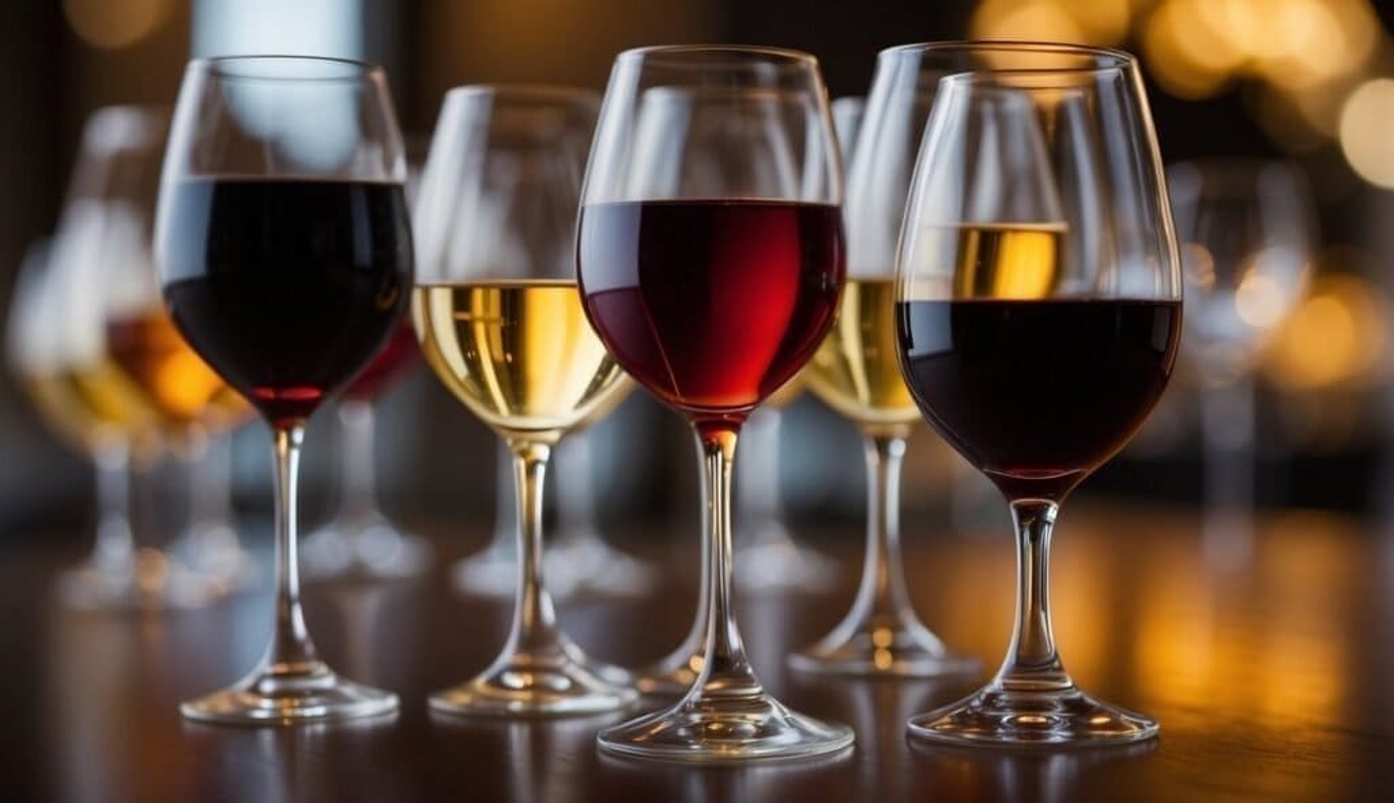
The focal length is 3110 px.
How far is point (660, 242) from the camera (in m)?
0.891
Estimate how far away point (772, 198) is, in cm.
90.8
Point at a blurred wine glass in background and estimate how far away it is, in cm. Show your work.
Location: (1236, 313)
Edges: (1223, 565), (1244, 161)
Apparent size = √((1244 - 1223)² + (565 - 161)²) = 405 px
Real size ≈ 21.1 cm
Depth = focal length · real size / apparent size = 3110 · 21.1 / 405 = 162.0 cm
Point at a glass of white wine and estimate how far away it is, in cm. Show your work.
Location: (517, 349)
Edges: (496, 87), (539, 711)
Apparent size = √((539 - 496)² + (711 - 87)²) = 625 px
Real size ≈ 20.2 cm
Depth = focal length · real size / apparent size = 3110 · 20.2 / 625 = 100.5 cm
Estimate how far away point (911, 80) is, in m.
1.008
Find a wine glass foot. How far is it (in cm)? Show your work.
Location: (724, 732)
Edges: (596, 738), (851, 730)
Apparent size = √((851 - 596)² + (738 - 730)²) = 255 px
Real size ≈ 7.0 cm
Depth = focal length · real size / apparent size = 3110 · 7.0 / 255 = 85.4 cm
